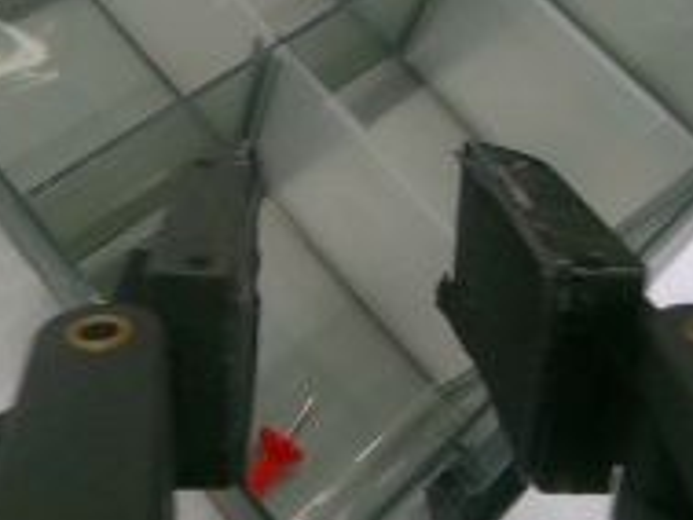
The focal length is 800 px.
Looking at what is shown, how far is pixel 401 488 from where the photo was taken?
11.0cm

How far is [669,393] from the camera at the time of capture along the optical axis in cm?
7.0

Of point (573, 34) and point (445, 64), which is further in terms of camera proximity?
point (445, 64)

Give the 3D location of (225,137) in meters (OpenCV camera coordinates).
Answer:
(-0.023, -0.023, 0.148)

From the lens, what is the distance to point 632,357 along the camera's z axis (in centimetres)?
7.8

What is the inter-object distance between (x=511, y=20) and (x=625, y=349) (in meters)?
0.092

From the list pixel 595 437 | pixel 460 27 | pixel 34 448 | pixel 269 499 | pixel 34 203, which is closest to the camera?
pixel 34 448

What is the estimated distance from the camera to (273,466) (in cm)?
14.5

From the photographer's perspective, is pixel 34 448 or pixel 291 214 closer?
pixel 34 448

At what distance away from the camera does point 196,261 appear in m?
0.077

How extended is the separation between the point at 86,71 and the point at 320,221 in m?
0.061

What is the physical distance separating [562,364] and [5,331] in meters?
0.104

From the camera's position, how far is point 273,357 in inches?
6.01

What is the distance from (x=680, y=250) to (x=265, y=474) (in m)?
0.107

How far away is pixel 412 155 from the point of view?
17.7cm

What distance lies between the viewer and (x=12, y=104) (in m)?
0.157

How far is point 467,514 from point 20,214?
8.4 centimetres

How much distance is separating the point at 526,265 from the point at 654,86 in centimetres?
14.0

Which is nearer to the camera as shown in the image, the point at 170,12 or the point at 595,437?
the point at 595,437

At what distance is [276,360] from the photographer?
152 millimetres

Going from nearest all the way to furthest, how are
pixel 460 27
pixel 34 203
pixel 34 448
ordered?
pixel 34 448
pixel 34 203
pixel 460 27

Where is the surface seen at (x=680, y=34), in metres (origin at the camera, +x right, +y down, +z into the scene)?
(0.076, -0.052, 0.186)

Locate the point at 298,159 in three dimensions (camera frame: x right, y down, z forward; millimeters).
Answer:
(-9, -18, 144)
